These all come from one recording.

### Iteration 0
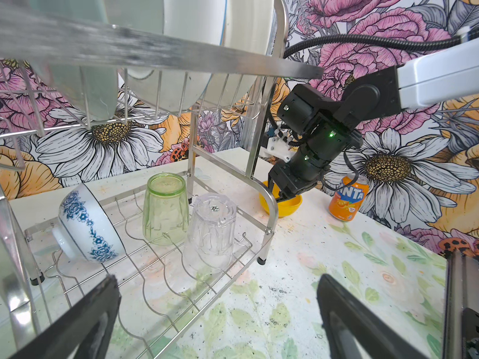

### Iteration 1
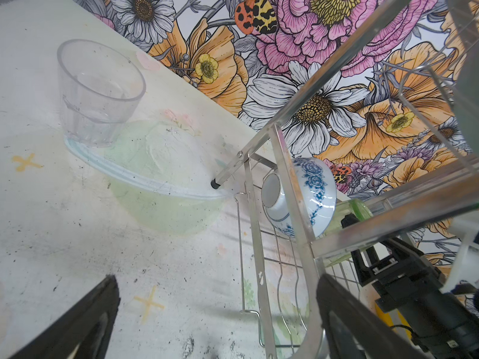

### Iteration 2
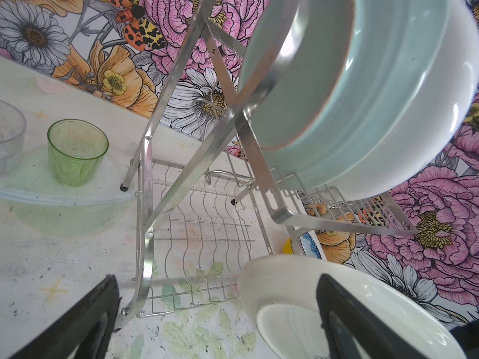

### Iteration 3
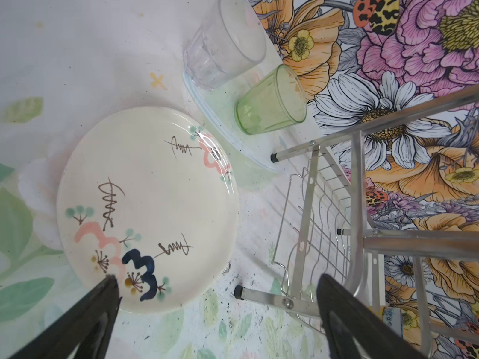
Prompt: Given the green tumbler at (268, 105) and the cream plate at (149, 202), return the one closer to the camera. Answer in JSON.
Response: {"result": "cream plate"}

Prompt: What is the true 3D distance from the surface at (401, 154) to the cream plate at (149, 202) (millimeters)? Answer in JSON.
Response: {"result_mm": 687}

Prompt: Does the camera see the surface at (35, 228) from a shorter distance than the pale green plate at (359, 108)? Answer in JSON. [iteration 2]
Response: {"result": false}

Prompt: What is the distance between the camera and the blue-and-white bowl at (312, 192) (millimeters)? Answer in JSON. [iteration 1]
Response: {"result_mm": 261}

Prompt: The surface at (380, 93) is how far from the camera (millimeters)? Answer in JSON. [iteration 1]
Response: {"result_mm": 539}

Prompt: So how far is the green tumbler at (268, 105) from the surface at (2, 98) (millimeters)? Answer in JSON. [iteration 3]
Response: {"result_mm": 271}

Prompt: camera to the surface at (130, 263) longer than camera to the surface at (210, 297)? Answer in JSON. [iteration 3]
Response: {"result": false}

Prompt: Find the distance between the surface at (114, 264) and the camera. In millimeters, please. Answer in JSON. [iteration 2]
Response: {"result_mm": 322}

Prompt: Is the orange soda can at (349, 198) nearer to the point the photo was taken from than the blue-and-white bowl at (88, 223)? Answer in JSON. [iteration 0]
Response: {"result": false}

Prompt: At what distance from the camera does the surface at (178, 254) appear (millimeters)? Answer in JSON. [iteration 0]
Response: {"result_mm": 387}

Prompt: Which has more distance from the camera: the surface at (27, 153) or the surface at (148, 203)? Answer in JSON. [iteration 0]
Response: {"result": "surface at (27, 153)"}

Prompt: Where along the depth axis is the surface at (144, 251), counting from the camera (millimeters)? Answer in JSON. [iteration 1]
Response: {"result_mm": 223}

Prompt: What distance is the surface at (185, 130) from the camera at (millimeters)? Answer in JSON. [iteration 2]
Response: {"result_mm": 666}

